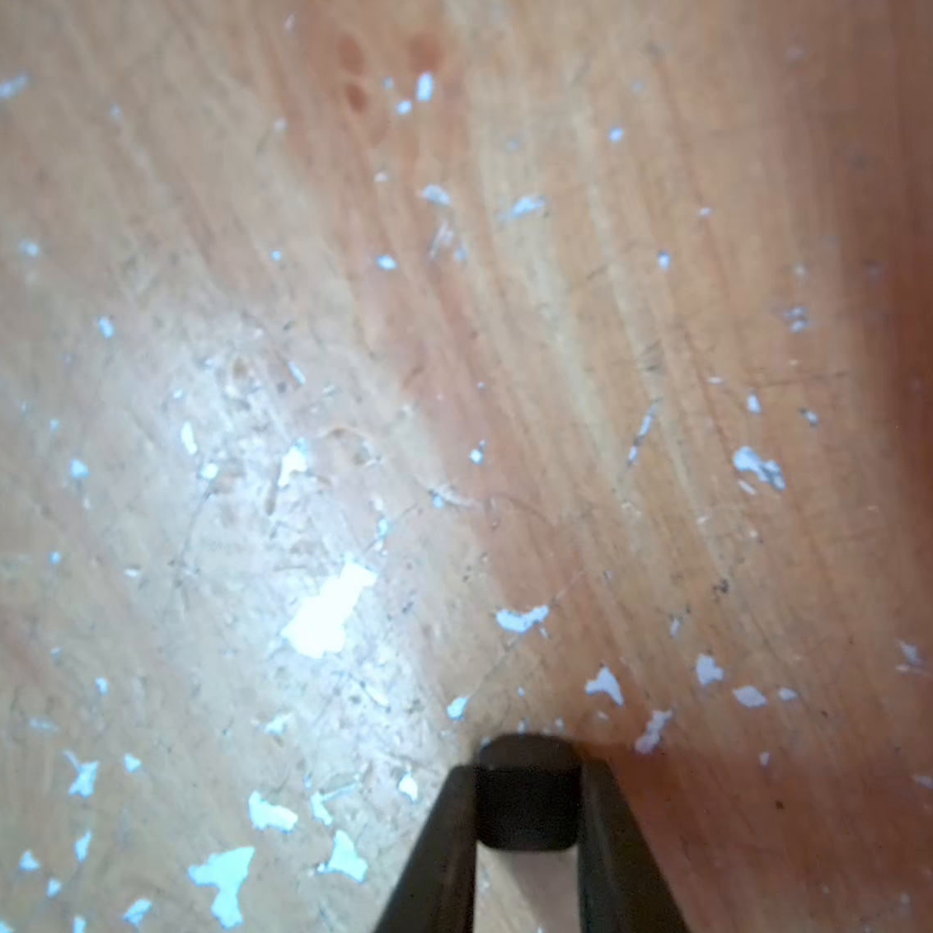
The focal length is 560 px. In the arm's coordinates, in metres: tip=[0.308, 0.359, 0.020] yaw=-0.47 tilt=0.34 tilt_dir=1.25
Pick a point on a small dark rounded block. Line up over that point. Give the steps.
Small dark rounded block: pixel (527, 806)
Spot straight below the gripper: (533, 797)
Gap right in the picture ≈ -0.001 m
Gap up in the picture ≈ 0.000 m
Picture right, in the arm's axes = (cos(yaw), sin(yaw)) = (cos(-0.47), sin(-0.47)) = (0.892, -0.453)
Picture up, in the arm's axes = (-sin(yaw), cos(yaw)) = (0.453, 0.892)
Move = gap right * picture right + gap up * picture up = -0.001 * (0.892, -0.453) + 0.000 * (0.453, 0.892) = (-0.001, 0.000) m
Goal = tip + move = (0.308, 0.359) + (-0.001, 0.000) = (0.307, 0.359) m
Distance to move = sqrt((-0.001)^2 + 0.000^2) = 0.001 m
Lined up already (within 0.02 m)? 0.001 < 0.02, so yes
